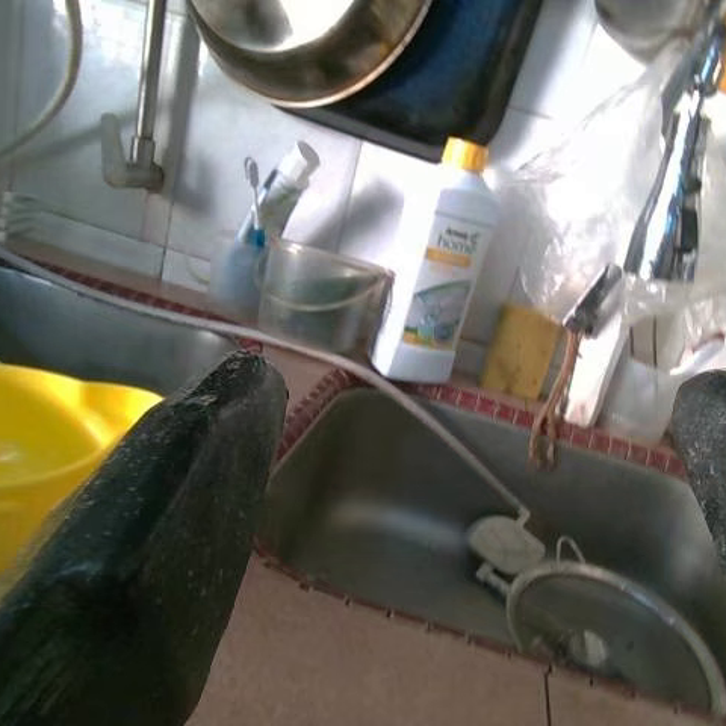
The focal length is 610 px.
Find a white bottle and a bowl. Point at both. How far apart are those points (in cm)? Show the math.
White bottle: at (446, 227), depth ≈ 55.0 cm
Bowl: at (322, 298), depth ≈ 55.5 cm
Offset across the image ≈ 13.0 cm
Depth offset = 55.5 − 55.0 = 0.5 cm
Distance = √(offset across the image² + depth offset²) = √(13.0² + 0.5²) = 13.0 cm
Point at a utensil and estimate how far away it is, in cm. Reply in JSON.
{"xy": [301, 53], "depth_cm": 54.3}
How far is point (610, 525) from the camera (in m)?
0.611
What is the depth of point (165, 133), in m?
0.655
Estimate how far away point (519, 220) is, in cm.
63.8
